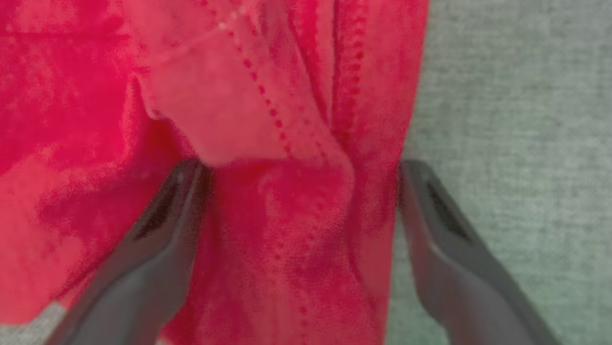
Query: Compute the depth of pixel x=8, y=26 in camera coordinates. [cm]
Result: About 9.1 cm.
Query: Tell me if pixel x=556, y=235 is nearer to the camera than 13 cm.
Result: Yes
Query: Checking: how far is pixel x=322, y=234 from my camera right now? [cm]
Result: That's 9.3 cm.
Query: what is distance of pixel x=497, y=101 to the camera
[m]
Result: I'd estimate 0.092 m.
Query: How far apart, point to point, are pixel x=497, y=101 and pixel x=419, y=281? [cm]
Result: It's about 3.7 cm.
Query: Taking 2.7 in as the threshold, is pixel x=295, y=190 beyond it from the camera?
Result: Yes
